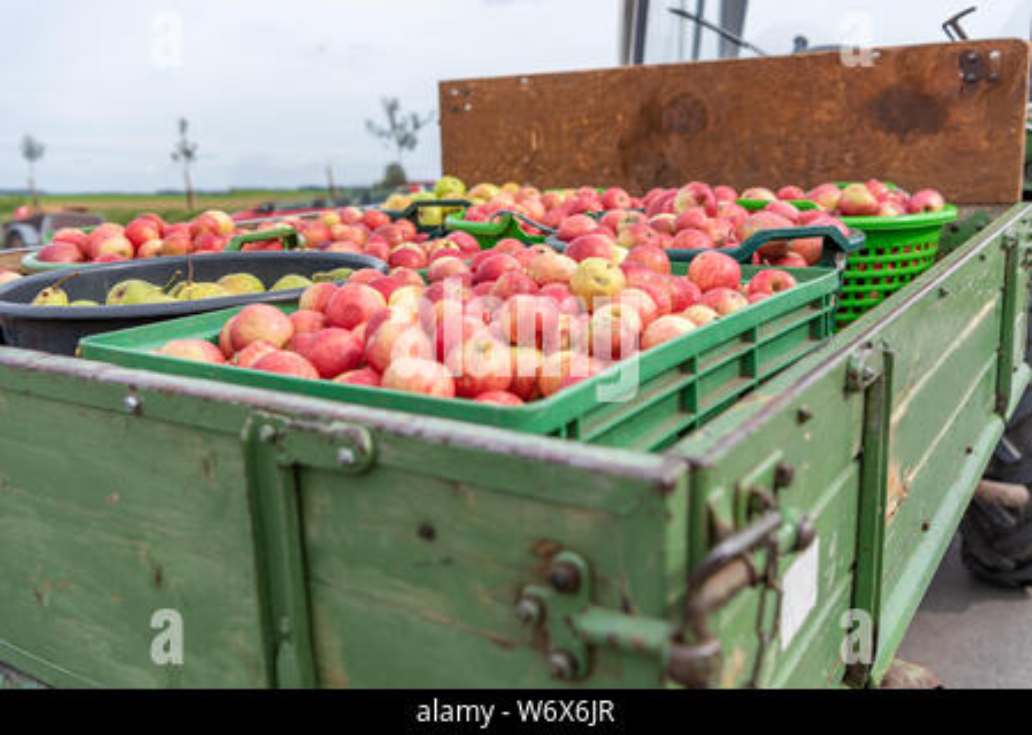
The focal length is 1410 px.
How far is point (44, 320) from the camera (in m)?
1.37
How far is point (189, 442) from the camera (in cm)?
106.2
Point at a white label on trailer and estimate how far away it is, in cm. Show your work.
Position in the image: (798, 591)
Edges: (782, 648), (814, 538)
Span in the image = sqrt((814 - 782)^2 + (648 - 538)^2) = 115 px
Physical span: about 8.8 cm
Depth = focal length * physical span / span in the image = 1410 * 8.8 / 115 = 107.9 cm
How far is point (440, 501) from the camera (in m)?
0.95
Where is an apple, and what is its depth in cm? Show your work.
Position in the image: (419, 377)
Edges: (384, 373), (453, 382)
Span in the image = sqrt((453 - 384)^2 + (382 - 373)^2) = 70 px
Physical span: about 5.8 cm
Depth = focal length * physical span / span in the image = 1410 * 5.8 / 70 = 116.8 cm
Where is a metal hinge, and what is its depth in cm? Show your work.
Position in the image: (653, 635)
Edges: (543, 644), (812, 540)
Span in the image = sqrt((812 - 543)^2 + (644 - 540)^2) = 288 px
Physical span: about 18.4 cm
Depth = focal length * physical span / span in the image = 1410 * 18.4 / 288 = 90.1 cm
